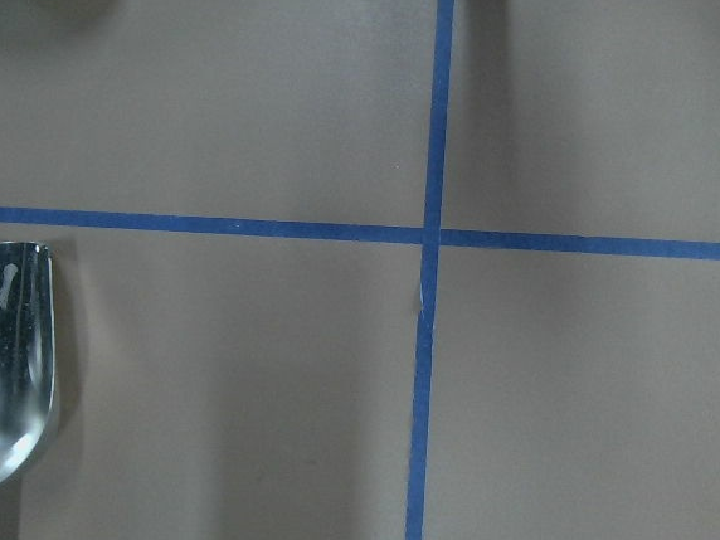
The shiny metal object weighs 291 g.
i need the depth for the scoop at (4, 363)
Give it in cm. Digits only. -> 35.1
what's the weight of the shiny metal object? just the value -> 291 g
So how far away from us is the point at (68, 35) in this picture (cm)? Digits only. -> 37.6
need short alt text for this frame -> Shiny metal object on grey surface with blue lines
What's the distance to the point at (373, 525) from the camera position (cm)? Digits only. -> 34.1
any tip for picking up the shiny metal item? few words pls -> Grip firmly, smooth surface may slip
The point at (669, 326) and the point at (631, 131): distance (cm)? Digits only. -> 11.6
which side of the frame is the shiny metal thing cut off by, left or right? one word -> Left
